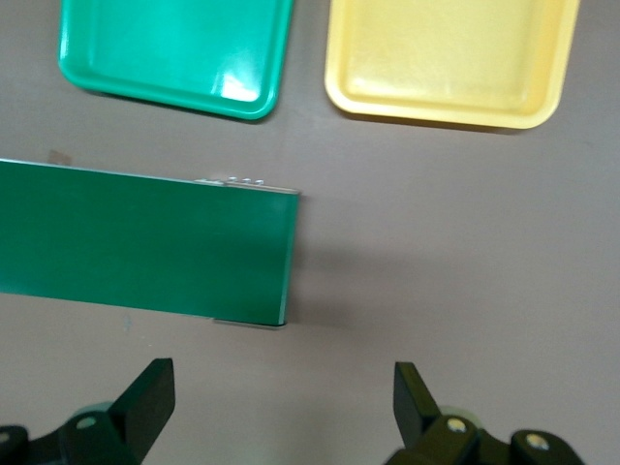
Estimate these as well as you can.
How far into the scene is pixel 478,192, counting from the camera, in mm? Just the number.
464

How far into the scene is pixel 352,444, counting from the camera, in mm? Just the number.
525

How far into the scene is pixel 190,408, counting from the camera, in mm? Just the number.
520

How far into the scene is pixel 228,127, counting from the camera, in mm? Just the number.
457

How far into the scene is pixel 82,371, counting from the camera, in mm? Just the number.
514

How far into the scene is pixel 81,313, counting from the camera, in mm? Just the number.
499

